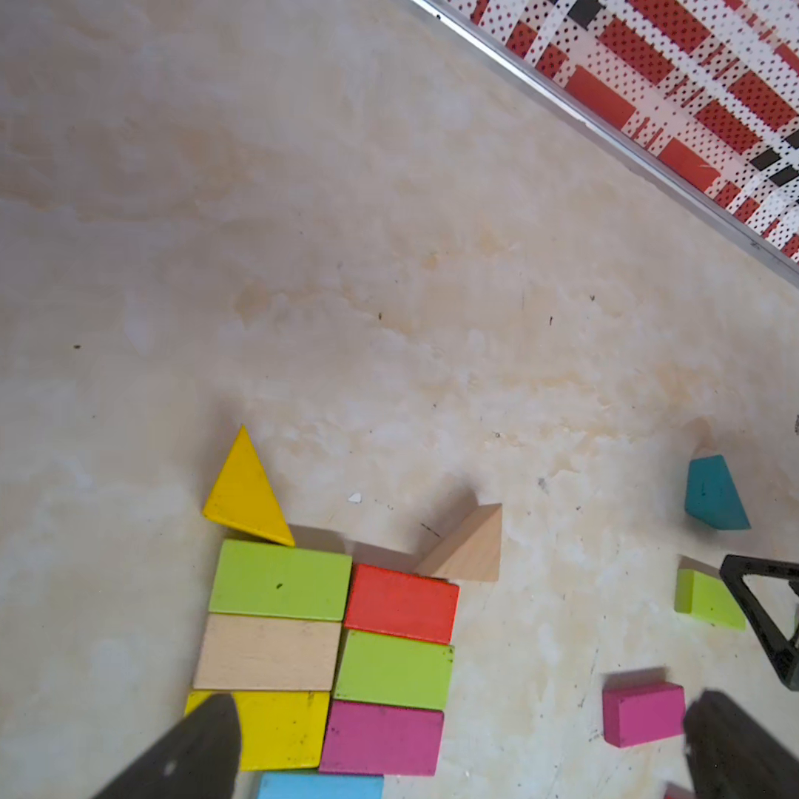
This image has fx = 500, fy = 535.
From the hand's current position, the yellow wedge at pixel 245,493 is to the left.
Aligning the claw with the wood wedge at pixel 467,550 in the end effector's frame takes 0.003 m right and 0.082 m down.
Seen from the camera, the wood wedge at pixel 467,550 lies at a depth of 0.266 m.
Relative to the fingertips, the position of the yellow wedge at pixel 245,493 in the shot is higher.
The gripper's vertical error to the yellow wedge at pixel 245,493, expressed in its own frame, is 0.031 m down.
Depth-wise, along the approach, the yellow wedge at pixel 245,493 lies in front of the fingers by 0.123 m.
